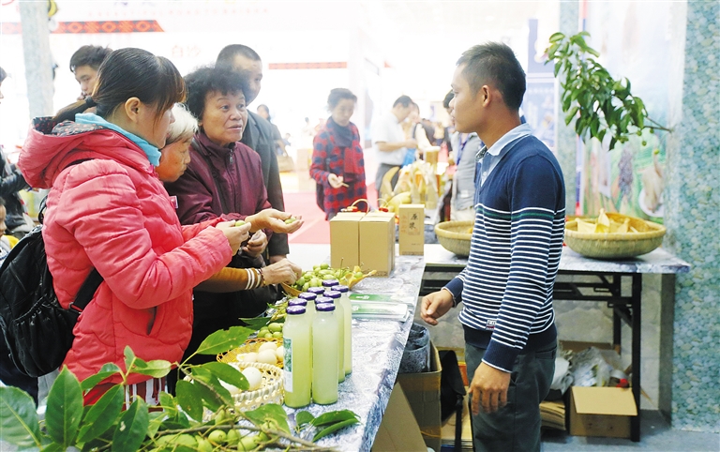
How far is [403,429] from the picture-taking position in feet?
6.95

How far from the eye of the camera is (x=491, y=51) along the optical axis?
5.70 feet

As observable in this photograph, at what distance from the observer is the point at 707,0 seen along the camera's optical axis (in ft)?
9.14

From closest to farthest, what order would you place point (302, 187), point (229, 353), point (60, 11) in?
point (229, 353) < point (60, 11) < point (302, 187)

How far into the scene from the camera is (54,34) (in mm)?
5570

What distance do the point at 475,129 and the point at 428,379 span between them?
1.17m

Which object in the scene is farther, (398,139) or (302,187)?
(302,187)

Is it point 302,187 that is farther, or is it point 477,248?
point 302,187

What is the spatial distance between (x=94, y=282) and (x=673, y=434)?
9.63ft

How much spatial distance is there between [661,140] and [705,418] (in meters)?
1.46

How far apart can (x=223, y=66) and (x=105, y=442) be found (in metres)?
1.56

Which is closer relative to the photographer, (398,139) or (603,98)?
(603,98)

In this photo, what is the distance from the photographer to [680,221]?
298 centimetres

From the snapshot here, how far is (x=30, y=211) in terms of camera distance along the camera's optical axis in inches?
237

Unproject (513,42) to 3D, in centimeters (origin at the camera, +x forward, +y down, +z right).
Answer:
(1073, -327, 273)

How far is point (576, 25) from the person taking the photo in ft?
16.9

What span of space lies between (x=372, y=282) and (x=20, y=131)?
4.31 meters

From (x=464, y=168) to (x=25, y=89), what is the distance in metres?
4.09

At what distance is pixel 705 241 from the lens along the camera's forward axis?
2938 millimetres

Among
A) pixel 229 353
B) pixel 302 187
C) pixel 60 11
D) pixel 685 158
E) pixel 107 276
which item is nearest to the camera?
pixel 107 276

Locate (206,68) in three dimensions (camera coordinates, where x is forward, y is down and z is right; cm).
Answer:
(219, -57, -56)

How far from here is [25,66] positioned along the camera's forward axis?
17.9 feet

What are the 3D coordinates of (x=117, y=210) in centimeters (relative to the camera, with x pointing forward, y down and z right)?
(127, -3, -51)
